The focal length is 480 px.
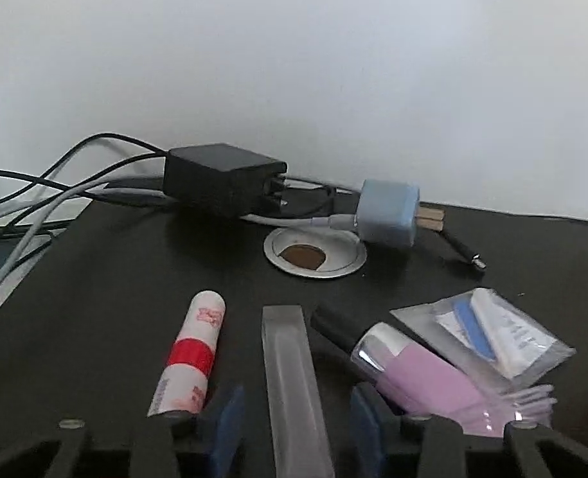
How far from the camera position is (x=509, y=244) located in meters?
0.30

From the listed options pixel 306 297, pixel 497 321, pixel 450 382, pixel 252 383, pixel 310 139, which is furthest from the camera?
pixel 310 139

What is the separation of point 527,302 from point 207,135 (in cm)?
25.4

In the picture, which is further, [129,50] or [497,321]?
[129,50]

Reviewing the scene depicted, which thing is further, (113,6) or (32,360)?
(113,6)

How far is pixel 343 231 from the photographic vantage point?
0.954 feet

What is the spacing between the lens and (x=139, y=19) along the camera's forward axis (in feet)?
1.05

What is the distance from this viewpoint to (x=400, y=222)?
10.12 inches

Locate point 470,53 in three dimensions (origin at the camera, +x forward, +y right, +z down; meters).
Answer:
(0.310, 0.125, -0.135)

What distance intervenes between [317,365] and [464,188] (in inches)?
8.73

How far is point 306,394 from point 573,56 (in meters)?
0.31

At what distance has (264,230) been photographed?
29.0 centimetres

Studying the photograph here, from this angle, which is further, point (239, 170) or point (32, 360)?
point (239, 170)

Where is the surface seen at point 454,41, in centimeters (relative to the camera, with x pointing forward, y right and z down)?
(30.7, 11.2, -14.2)

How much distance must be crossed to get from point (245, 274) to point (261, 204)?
0.199 feet

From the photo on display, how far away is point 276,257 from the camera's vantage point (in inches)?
10.32

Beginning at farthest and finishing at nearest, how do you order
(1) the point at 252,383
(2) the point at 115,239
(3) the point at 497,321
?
(2) the point at 115,239
(3) the point at 497,321
(1) the point at 252,383

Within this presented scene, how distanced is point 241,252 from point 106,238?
8.4cm

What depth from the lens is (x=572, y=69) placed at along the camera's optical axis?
0.989ft

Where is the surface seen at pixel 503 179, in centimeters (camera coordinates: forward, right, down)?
(34.9, 16.3, -4.9)

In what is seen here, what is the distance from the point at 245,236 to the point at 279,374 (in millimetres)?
126

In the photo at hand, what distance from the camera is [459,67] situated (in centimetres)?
31.6

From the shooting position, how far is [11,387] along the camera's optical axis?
6.65 inches
